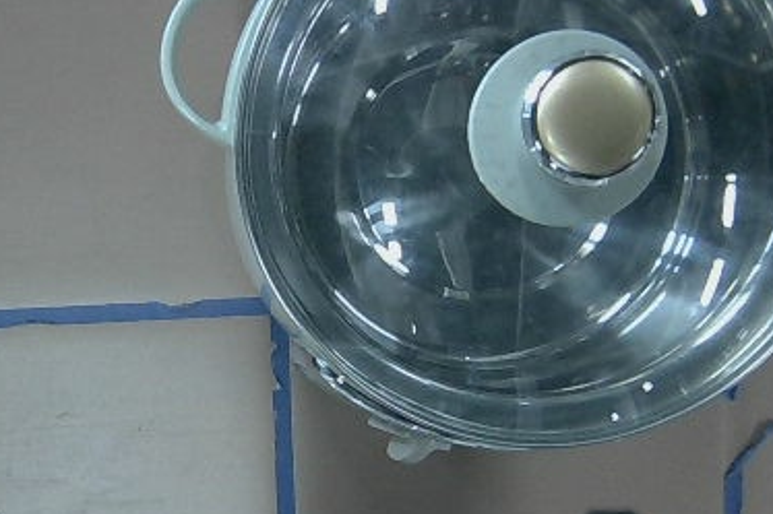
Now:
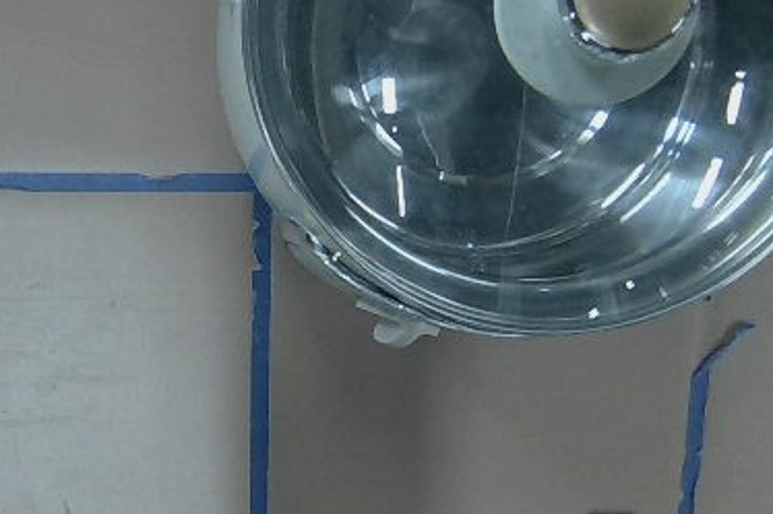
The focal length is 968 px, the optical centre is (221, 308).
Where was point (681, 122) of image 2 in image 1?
[679, 232]
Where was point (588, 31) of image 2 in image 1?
[555, 161]
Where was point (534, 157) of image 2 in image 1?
[536, 270]
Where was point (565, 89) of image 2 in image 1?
[543, 213]
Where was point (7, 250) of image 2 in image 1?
[36, 382]
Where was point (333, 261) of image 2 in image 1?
[339, 383]
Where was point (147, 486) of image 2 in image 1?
out of view
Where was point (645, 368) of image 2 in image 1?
[675, 472]
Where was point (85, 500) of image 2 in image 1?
out of view
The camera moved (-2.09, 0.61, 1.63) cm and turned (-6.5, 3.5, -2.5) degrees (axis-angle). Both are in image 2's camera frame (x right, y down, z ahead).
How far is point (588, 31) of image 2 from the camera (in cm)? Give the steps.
Match in image 1: (555, 161)
Lens distortion: small
Corrected for the turn = (555, 161) rotated by (6.5, -3.5, 2.5) degrees = (505, 64)
Disparity in x = 505 − 588 = -83 px
Pixels from centre = 505 − 221 = 284 px
Depth = (focal length × move right − pixels from centre × move ahead) / disparity = (968 × (-2.09) − 284 × 1.63) / (-83) = (-2023.12 − 462.92) / (-83) = -2486.04 / (-83) = 30.0 cm
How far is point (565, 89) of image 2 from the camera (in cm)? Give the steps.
Match in image 1: (543, 213)
Lens distortion: small
Corrected for the turn = (543, 213) rotated by (6.5, -3.5, 2.5) degrees = (490, 116)
Disparity in x = 490 − 565 = -75 px
Pixels from centre = 490 − 221 = 269 px
Depth = (focal length × move right − pixels from centre × move ahead) / disparity = (968 × (-2.09) − 269 × 1.63) / (-75) = (-2023.12 − 438.47) / (-75) = -2461.59 / (-75) = 32.8 cm
